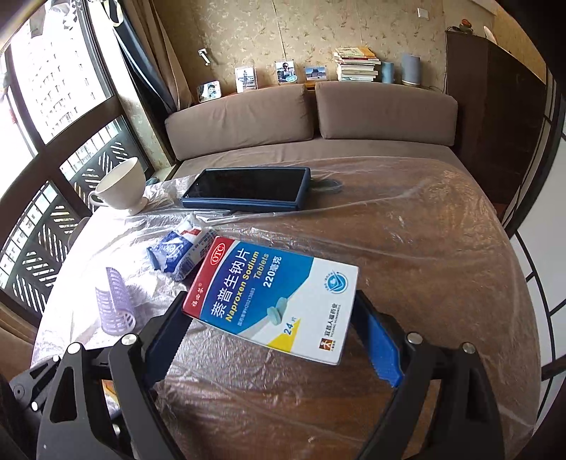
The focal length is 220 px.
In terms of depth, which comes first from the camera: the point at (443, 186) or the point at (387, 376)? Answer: the point at (387, 376)
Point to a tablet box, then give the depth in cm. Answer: (272, 297), 9.4 centimeters
